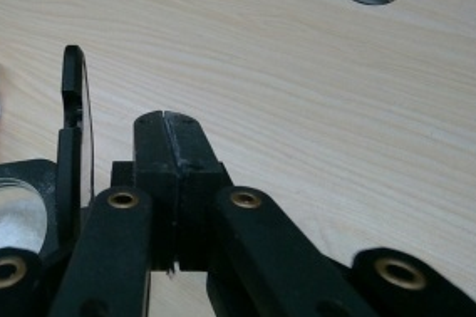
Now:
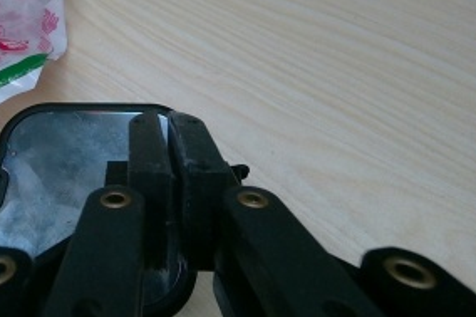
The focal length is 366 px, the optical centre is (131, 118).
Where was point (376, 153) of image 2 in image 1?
[249, 164]
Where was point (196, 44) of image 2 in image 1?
[107, 96]
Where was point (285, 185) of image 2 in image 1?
hidden
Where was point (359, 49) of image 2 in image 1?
[235, 82]
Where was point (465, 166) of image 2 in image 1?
[315, 165]
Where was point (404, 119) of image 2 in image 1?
[271, 134]
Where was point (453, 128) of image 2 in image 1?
[307, 135]
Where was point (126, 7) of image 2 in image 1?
[50, 73]
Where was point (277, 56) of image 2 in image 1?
[171, 97]
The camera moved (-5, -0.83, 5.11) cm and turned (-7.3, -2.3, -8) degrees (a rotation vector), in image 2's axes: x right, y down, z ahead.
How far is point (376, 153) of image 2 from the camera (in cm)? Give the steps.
In image 1: (249, 164)
Lens distortion: small
Without the rotation = (249, 164) rotated by (7.3, 2.3, 8) degrees = (260, 135)
Parallax in x = 260 - 376 = -116 px
Pixels from centre = 260 - 131 = 129 px
Depth = (focal length × move right - pixels from centre × move ahead) / parallax = (366 × (-5) - 129 × 5.11) / (-116) = (-1830 - 659.19) / (-116) = -2489.19 / (-116) = 21.5 cm
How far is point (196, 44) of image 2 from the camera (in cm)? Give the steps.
In image 1: (107, 96)
Lens distortion: small
Without the rotation = (107, 96) rotated by (7.3, 2.3, 8) degrees = (128, 47)
Parallax in x = 128 - 196 = -68 px
Pixels from centre = 128 - 131 = -3 px
Depth = (focal length × move right - pixels from centre × move ahead) / parallax = (366 × (-5) - (-3) × 5.11) / (-68) = (-1830 - (-15.33)) / (-68) = -1814.67 / (-68) = 26.7 cm
